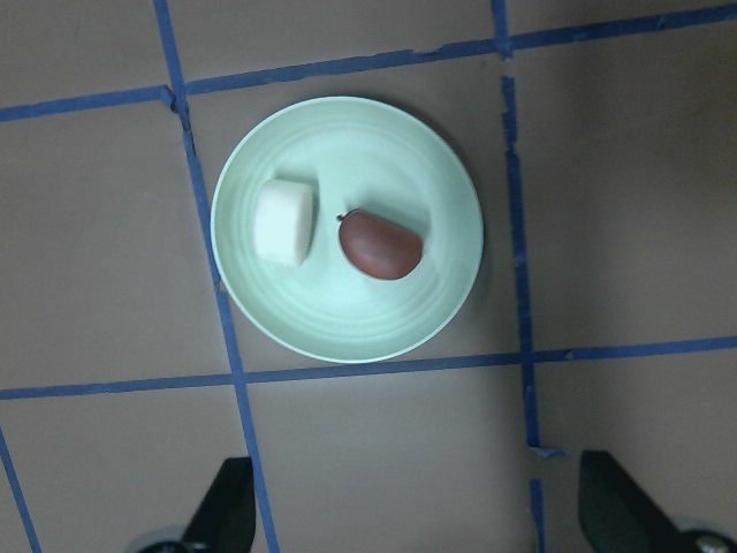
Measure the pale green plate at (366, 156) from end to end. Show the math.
Actual size ≈ 18.6 cm
Edge pixels: (212, 229), (481, 229)
Size in pixels = 481 − 212 = 269 px
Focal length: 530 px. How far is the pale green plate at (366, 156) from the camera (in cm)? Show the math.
Distance = focal length × actual size ÷ size in pixels = 530 × 18.6 ÷ 269 = 36.6 cm
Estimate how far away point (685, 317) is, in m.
0.37
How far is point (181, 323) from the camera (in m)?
0.41
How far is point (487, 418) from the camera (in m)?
0.41
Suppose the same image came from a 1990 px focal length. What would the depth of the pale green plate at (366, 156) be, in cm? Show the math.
Distance = focal length × actual size ÷ size in pixels = 1990 × 18.6 ÷ 269 = 137.6 cm
